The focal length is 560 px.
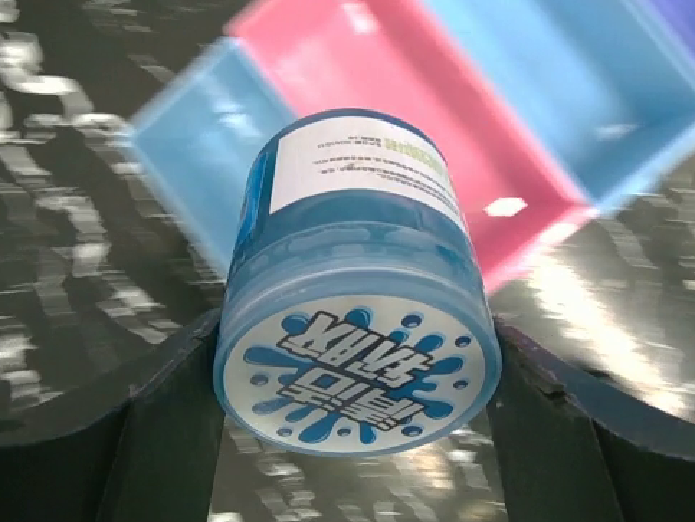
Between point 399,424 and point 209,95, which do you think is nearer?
point 399,424

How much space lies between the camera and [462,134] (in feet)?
1.033

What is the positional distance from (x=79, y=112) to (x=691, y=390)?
39.8 cm

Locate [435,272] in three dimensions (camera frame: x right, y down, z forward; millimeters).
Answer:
(17, 2, 107)

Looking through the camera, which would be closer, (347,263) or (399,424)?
(347,263)

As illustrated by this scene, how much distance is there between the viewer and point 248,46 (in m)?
0.272

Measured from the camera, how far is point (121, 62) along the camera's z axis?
0.336 m

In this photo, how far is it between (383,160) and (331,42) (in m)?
0.214

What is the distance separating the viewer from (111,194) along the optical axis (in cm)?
34.4

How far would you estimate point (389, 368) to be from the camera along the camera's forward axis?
0.377 feet

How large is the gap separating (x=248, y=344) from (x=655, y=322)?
287 mm

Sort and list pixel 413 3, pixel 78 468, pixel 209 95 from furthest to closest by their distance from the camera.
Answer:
pixel 209 95
pixel 413 3
pixel 78 468

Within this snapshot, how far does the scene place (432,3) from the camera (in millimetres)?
311

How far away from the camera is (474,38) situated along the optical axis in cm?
31.0

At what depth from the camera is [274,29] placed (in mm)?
284

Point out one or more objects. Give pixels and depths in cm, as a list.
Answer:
- light-blue bin [196,144]: 32.0 cm
- round blue tub [356,279]: 10.2 cm
- pink bin [403,63]: 31.5 cm

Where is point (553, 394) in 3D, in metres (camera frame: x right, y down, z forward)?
(0.034, 0.022, 0.091)

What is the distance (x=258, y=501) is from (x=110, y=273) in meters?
0.167
